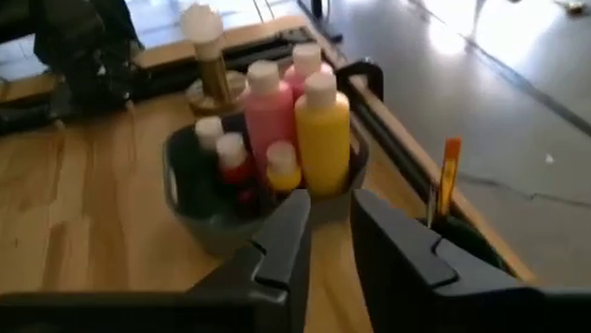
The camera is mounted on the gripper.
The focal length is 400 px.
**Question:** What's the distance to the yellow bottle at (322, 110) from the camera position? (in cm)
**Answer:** Roughly 34.5 cm.

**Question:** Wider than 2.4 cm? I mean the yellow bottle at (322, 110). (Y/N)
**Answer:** Y

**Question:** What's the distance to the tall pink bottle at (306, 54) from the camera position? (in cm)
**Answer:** Depth: 37.6 cm.

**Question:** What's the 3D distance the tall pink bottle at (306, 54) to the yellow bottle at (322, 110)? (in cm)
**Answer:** Close to 6.5 cm.

